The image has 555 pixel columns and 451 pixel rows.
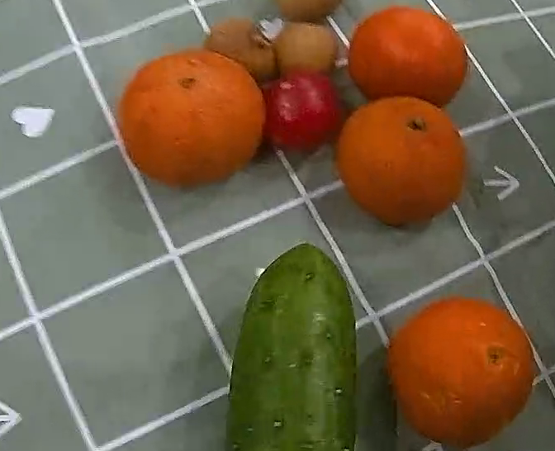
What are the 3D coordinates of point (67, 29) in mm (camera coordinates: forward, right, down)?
(228, -82, -81)

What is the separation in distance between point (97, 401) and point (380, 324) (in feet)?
0.310

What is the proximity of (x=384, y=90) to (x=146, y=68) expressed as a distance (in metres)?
0.080

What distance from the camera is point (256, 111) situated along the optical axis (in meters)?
0.193

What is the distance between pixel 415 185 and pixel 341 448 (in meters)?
0.088

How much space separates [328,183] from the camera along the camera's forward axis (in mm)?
217

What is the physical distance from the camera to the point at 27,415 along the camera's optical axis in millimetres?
173

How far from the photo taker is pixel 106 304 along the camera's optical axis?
0.190m

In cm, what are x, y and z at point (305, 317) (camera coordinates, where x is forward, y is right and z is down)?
(15.4, 0.7, 2.3)

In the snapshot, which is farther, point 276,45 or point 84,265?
point 276,45

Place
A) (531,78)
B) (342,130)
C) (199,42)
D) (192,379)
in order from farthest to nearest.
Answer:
(531,78)
(199,42)
(342,130)
(192,379)

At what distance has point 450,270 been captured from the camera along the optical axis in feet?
0.695

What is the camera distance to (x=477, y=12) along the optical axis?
26.4 cm

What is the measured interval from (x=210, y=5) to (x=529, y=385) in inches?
7.32

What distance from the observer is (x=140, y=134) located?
0.183 meters

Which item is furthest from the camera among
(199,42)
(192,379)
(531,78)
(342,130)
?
(531,78)

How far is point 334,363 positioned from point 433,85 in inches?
4.25

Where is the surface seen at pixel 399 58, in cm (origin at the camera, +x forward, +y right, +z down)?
(20.4, 4.1, -5.8)

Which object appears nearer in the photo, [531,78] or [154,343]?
[154,343]

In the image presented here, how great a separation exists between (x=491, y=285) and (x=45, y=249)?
0.510 feet

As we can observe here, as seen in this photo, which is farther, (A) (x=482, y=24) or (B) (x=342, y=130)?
(A) (x=482, y=24)

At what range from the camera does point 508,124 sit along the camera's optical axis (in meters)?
0.241

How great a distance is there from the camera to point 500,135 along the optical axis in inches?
9.36
